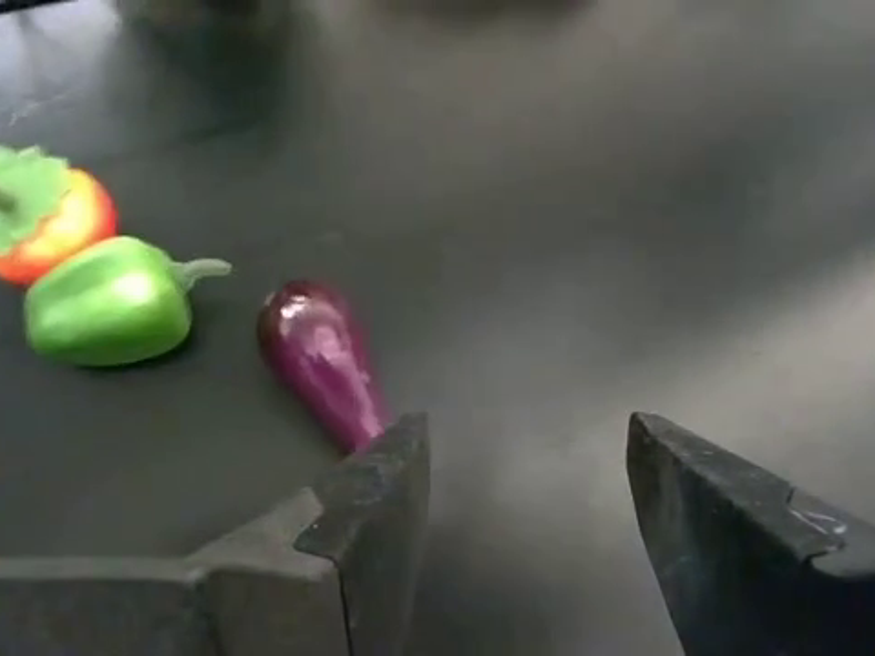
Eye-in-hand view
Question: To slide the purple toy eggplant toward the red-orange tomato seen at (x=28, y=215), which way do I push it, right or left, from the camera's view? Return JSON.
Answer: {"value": "left"}

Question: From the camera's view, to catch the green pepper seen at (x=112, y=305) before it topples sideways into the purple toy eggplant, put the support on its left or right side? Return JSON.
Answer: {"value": "right"}

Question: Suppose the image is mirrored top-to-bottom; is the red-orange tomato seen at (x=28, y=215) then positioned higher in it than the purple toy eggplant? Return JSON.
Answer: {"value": "no"}

